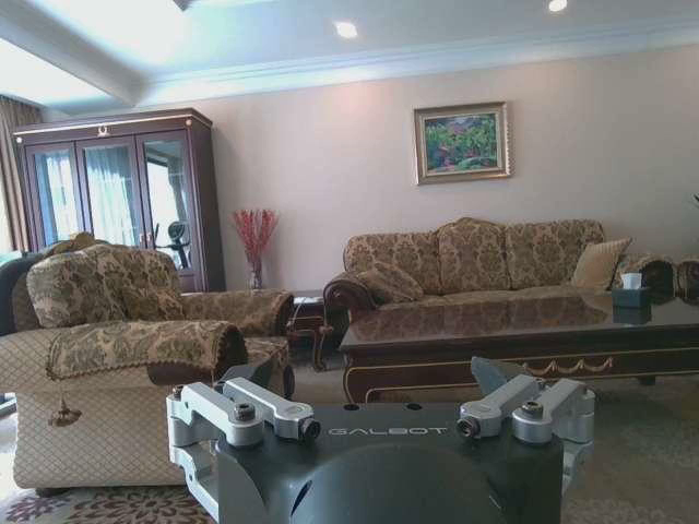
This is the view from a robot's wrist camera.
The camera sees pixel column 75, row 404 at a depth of 5 feet.
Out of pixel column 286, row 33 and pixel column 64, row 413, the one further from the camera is pixel column 286, row 33.
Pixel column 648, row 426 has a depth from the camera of 6 feet.
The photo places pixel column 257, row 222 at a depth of 12 feet.
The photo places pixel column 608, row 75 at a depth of 12 feet.
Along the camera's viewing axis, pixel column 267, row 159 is 12 feet out.
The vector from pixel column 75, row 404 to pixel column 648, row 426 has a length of 8 feet.
